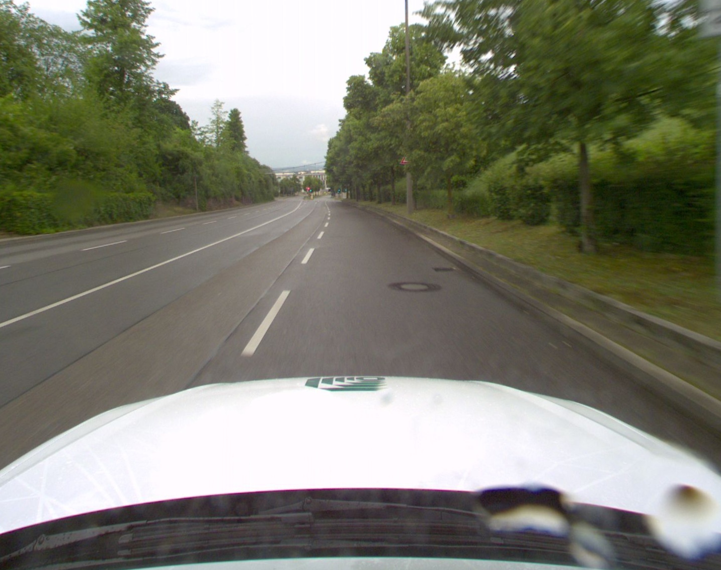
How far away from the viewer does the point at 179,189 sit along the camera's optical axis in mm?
36368

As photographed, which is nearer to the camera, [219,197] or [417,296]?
[417,296]

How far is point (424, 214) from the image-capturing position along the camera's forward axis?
22.4 m

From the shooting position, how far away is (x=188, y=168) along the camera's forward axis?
37412 mm

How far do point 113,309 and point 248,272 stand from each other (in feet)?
10.8

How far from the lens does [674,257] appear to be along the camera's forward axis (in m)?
6.89

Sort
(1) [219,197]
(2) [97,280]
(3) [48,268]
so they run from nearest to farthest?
(2) [97,280] < (3) [48,268] < (1) [219,197]

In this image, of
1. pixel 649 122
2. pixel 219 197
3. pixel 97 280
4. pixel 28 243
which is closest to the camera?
pixel 649 122

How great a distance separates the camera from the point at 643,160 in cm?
729

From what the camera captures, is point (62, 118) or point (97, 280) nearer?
point (97, 280)

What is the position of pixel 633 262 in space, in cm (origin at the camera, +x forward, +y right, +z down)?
(710, 381, -36)

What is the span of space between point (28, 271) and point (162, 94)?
25.4m

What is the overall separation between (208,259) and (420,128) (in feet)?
28.5

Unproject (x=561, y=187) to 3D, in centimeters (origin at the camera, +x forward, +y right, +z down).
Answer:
(979, 401, -196)

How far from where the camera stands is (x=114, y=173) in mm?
24394

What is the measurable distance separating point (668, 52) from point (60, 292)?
353 inches

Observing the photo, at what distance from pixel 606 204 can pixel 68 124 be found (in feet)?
80.6

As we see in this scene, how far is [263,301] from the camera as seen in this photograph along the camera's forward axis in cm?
708

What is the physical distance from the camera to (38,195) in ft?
56.6

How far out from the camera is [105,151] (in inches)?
855

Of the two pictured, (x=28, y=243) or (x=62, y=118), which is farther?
(x=62, y=118)

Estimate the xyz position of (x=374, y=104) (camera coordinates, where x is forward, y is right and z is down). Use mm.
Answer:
(27321, 800, -10433)

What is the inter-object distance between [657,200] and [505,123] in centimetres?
235
